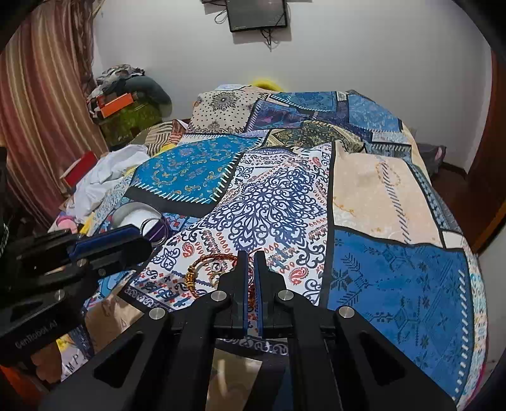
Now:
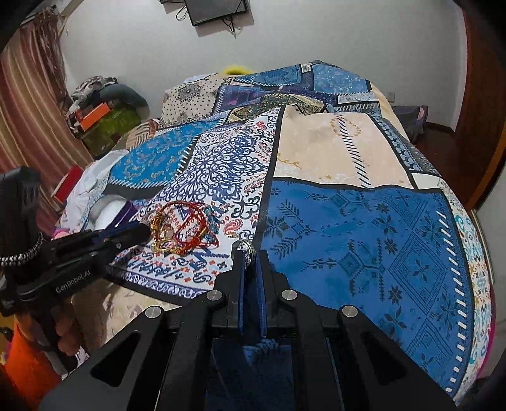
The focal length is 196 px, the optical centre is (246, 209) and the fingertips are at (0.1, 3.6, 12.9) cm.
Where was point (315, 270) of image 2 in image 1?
[378, 323]
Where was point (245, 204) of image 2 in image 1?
[310, 251]
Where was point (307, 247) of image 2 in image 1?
[367, 300]
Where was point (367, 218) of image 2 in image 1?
[412, 276]
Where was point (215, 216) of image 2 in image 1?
[279, 260]
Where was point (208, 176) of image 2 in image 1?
[268, 212]
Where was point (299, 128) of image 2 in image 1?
[348, 169]
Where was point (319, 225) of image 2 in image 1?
[375, 279]
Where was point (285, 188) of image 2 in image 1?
[347, 239]
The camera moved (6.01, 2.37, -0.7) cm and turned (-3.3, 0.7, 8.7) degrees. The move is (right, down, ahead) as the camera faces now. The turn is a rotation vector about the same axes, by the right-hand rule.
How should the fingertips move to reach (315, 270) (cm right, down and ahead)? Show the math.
Match in image 1: (378, 323)
Lens distortion: too large to triangulate
Estimated depth ≈ 11.1 cm
Right of the camera ≈ 4.2 cm
Down from the camera ≈ 3.7 cm
Offset = (right, down, depth) - fingertips = (4.2, 3.7, 11.1) - (0.1, 3.6, 12.9) = (4.1, 0.1, -1.8) cm
Between the fingers? maybe
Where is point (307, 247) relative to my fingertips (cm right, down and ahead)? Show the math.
Match in image 1: (367, 300)
Lens distortion: too large to triangulate
Estimated depth ≈ 13.1 cm
Right of the camera ≈ 4.3 cm
Down from the camera ≈ 2.7 cm
Offset = (right, down, depth) - fingertips = (4.3, 2.7, 13.1) - (0.1, 3.6, 12.9) = (4.2, -0.9, 0.2) cm
Between the fingers? maybe
